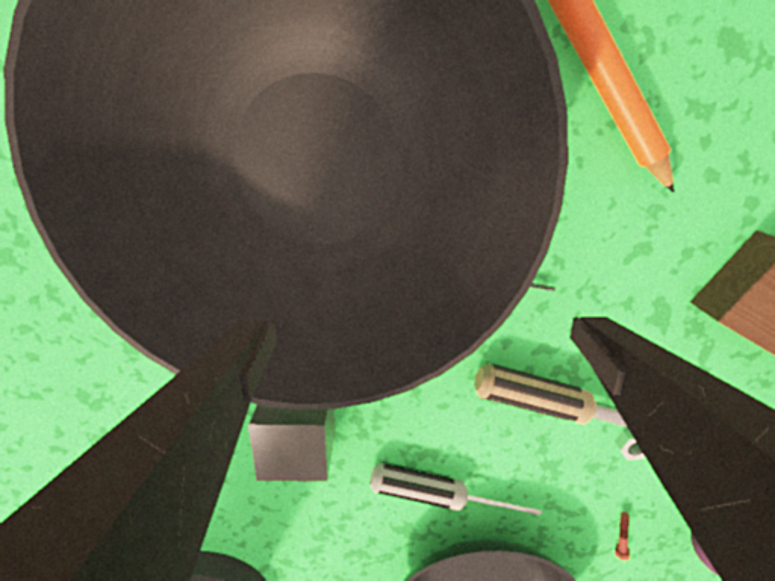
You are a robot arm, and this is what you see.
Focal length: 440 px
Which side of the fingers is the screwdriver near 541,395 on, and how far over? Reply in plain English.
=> My estimate is 7.3 cm to the right.
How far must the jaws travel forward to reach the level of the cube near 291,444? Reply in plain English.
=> The cube near 291,444 is 7.3 cm ahead.
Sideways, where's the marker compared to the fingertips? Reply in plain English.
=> It's 8.4 cm to the right.
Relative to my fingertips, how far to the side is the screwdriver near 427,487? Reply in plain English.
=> My estimate is 1.6 cm to the right.
